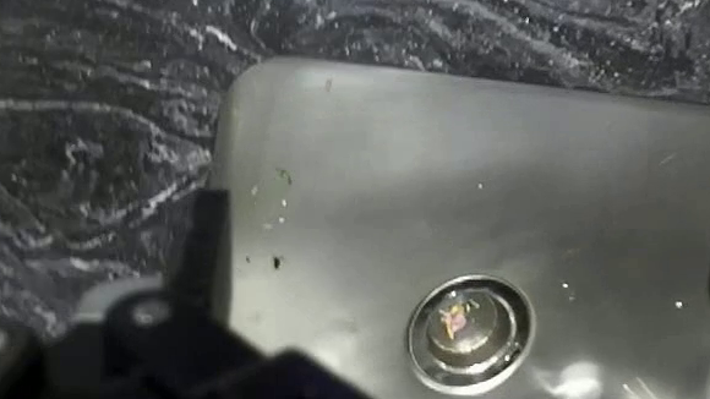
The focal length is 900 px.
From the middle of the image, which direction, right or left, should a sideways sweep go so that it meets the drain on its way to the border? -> right
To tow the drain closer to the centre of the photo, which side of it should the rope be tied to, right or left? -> left
